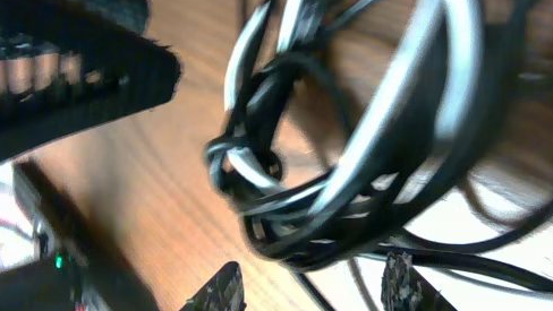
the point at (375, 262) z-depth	0.16 m.
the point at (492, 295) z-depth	0.12 m.
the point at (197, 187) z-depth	0.24 m.
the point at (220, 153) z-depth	0.15 m.
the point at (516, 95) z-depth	0.11 m.
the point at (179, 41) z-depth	0.23 m.
